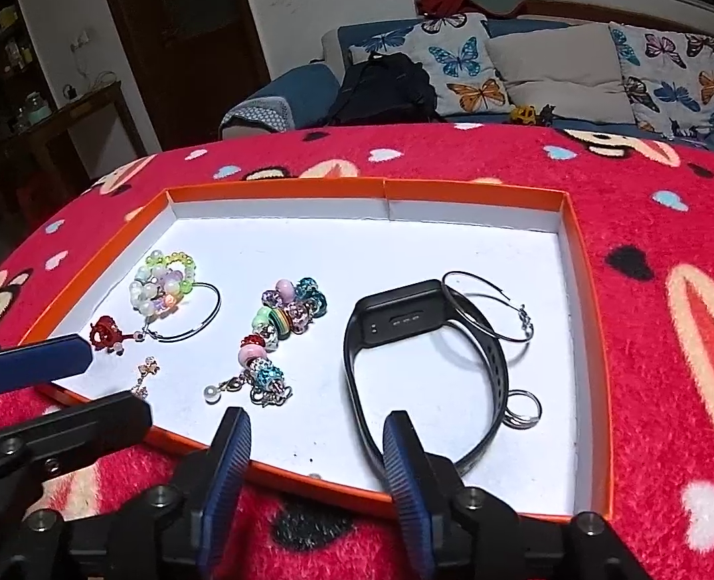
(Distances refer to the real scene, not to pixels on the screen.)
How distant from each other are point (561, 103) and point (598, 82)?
23.7 cm

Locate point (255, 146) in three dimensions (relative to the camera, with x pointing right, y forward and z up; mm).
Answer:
(-117, 452, 171)

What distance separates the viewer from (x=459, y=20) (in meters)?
1.38

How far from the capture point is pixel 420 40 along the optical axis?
142.3cm

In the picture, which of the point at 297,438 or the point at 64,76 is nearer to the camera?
the point at 297,438

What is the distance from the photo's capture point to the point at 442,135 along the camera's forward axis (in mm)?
386

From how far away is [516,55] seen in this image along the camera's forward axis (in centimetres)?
135.6

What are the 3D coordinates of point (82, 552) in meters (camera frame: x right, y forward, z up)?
(-0.052, 0.054, -0.051)

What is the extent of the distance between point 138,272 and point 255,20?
2.01 meters

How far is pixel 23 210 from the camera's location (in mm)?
1998

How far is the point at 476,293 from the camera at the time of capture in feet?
0.68

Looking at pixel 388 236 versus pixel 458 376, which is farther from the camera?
pixel 388 236

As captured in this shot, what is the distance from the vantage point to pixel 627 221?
0.780 ft

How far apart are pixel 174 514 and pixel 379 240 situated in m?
0.21

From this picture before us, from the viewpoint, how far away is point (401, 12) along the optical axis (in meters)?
1.58

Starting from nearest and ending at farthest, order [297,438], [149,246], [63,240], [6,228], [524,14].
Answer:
[297,438] < [149,246] < [63,240] < [524,14] < [6,228]

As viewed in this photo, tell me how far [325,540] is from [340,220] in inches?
8.02

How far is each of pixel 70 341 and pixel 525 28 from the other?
186.4cm

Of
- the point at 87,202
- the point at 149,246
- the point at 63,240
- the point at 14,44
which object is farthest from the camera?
the point at 14,44

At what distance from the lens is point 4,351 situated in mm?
120

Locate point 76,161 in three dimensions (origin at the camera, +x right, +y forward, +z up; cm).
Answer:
(-206.3, 241.5, 100.7)

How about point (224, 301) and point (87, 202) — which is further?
point (87, 202)

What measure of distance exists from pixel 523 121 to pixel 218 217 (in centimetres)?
128.0
